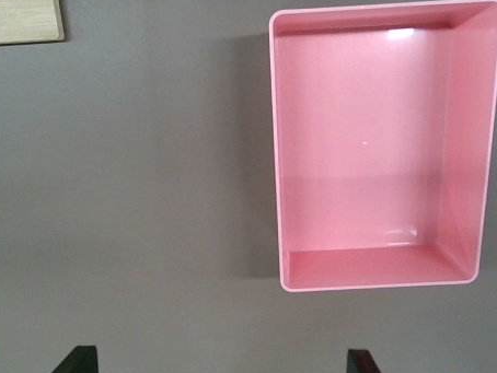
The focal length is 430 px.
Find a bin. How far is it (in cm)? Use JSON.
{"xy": [371, 136], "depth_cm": 56.2}
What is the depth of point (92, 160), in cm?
57.8
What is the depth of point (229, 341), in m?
0.659
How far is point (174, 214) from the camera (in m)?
0.599
